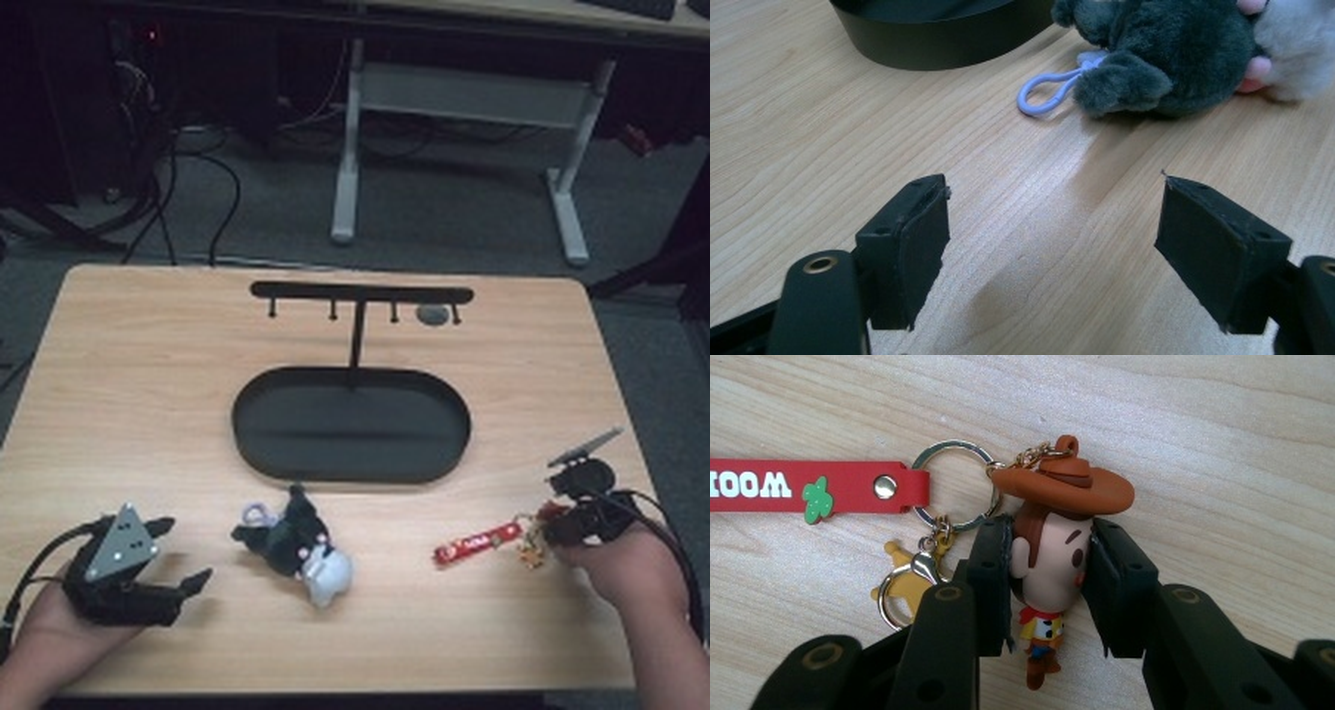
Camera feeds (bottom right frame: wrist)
distance camera the red rubber strap at pixel <813, 487>
1: 3cm
2: 1cm
3: 10cm
4: 5cm
-> 3
For this image, is the yellow star charm at pixel <902, 586> less than 7cm away from the camera?
1: No
2: Yes
-> 1
What distance separates the spot at <856, 601> from the camera?
1: 11cm
2: 21cm
-> 1
If you stretched a string from the red rubber strap at pixel <813, 487> straight to the spot at <1089, 376>, how long would it be?
1: 10cm
2: 20cm
-> 1
please estimate depth for the spot at <1319, 402>
1: 11cm
2: 22cm
3: 43cm
-> 1
